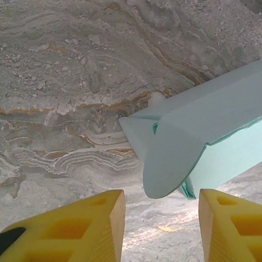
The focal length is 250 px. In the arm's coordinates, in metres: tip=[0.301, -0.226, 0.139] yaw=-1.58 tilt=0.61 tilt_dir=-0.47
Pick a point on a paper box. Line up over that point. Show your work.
Paper box: pixel (256, 103)
Spot straight below the gripper: (155, 198)
Offset right in the picture ~ 0.044 m
Offset up in the picture ~ 0.039 m
Picture right, in the arm's axes = (cos(yaw), sin(yaw)) = (cos(-1.58), sin(-1.58)) = (-0.009, -1.000)
Picture up, in the arm's axes = (-sin(yaw), cos(yaw)) = (1.000, -0.009)
Move = offset right * picture right + offset up * picture up = 0.044 * (-0.009, -1.000) + 0.039 * (1.000, -0.009) = (0.039, -0.044) m
Goal = tip + move = (0.301, -0.226) + (0.039, -0.044) = (0.340, -0.270) m
Distance to move = sqrt(0.039**2 + (-0.044)**2) = 0.059 m
Lined up already (within 0.02 m)? 0.059 >= 0.02, so no
